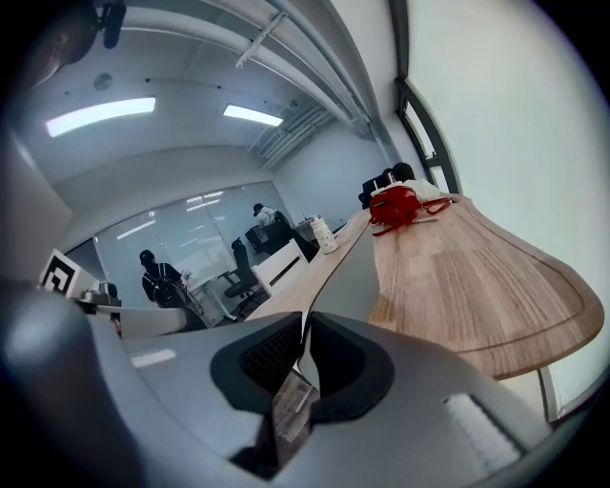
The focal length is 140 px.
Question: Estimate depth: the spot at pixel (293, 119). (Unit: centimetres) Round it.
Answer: 268 cm

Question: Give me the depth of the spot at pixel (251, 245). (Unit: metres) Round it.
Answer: 2.99 m

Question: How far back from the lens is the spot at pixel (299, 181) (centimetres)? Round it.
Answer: 382 cm

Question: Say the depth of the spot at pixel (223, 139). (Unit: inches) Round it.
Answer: 100 in

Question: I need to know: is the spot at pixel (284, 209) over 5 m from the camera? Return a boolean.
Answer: False

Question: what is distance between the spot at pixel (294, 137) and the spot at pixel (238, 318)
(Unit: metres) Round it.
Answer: 3.85 m

